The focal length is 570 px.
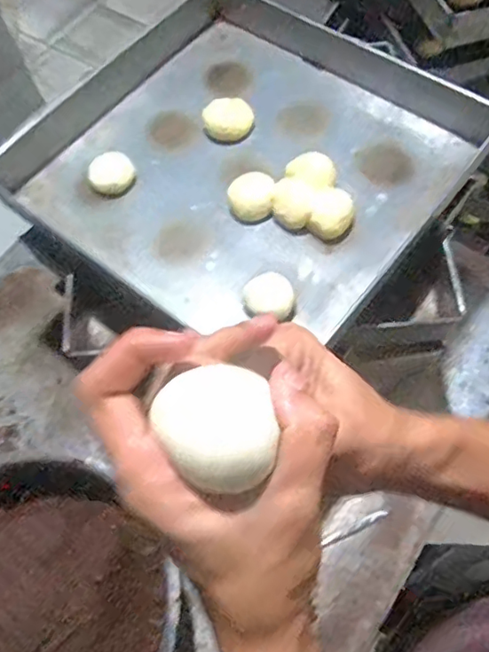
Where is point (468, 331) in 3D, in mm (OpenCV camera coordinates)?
(336, 8, 846)

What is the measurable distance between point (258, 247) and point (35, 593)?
510mm

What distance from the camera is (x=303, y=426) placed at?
22.1cm

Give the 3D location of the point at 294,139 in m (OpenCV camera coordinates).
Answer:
(0.065, -0.241, 0.743)

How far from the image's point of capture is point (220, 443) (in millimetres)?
216

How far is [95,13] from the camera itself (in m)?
2.426

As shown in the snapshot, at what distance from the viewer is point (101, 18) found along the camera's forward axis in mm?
2439

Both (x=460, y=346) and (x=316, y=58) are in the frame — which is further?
(x=460, y=346)

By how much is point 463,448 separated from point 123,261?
0.470m

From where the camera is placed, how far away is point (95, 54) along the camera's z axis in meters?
2.440

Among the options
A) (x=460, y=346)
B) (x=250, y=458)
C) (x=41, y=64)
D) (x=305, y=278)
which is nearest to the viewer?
(x=250, y=458)

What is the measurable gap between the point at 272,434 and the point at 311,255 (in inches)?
18.36

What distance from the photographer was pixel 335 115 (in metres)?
0.747

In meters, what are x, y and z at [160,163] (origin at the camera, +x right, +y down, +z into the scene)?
(-0.108, -0.209, 0.742)

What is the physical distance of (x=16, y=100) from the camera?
2082mm

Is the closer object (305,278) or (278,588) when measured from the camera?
(278,588)

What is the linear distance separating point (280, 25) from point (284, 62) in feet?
0.196

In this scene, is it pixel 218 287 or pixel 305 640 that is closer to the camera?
pixel 305 640

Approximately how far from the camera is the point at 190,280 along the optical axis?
667 millimetres

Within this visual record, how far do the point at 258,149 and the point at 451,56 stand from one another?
0.507 meters

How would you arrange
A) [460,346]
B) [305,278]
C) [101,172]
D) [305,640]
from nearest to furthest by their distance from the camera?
[305,640]
[305,278]
[101,172]
[460,346]

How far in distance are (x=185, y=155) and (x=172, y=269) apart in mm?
170

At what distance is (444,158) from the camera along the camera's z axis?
71.5 cm
